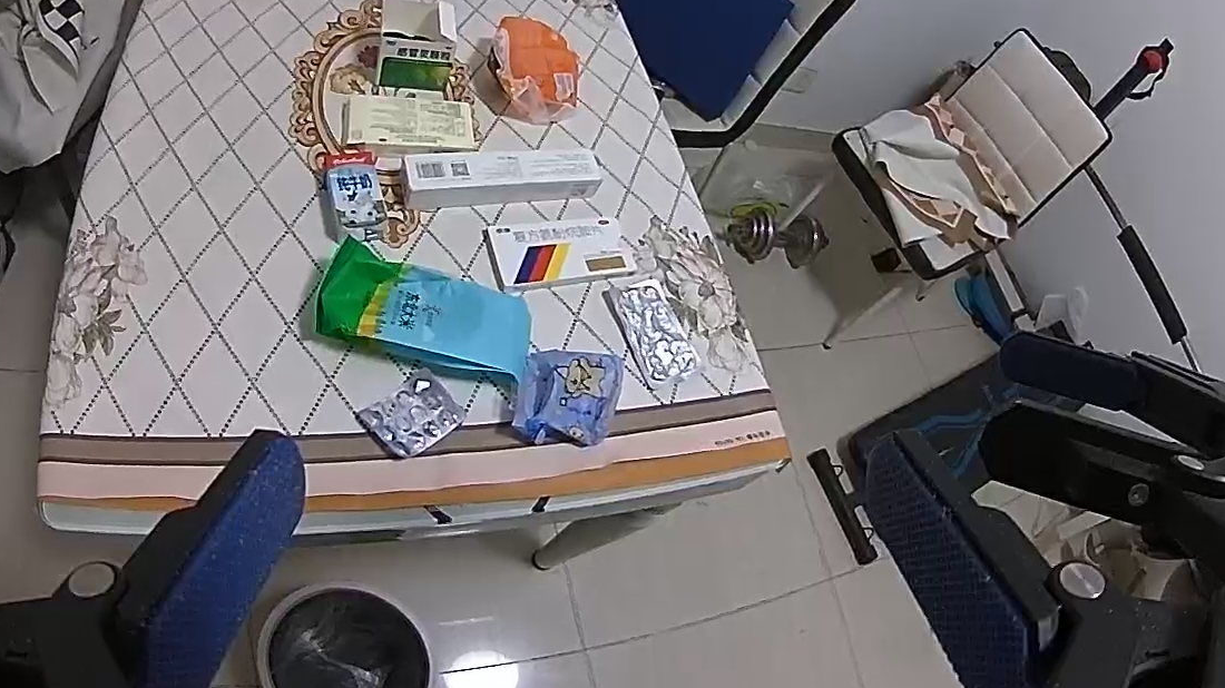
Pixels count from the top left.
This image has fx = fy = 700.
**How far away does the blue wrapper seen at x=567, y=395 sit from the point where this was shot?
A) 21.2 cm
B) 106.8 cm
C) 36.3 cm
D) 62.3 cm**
D

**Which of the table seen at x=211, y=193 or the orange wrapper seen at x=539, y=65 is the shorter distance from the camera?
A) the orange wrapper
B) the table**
B

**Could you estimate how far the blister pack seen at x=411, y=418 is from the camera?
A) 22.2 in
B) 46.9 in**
A

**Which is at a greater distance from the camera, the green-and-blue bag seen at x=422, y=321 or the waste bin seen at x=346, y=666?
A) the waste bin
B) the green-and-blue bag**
A

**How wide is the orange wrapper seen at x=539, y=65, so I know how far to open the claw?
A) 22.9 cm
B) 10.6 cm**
B

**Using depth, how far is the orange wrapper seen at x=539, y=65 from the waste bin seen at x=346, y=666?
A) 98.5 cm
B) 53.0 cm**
A

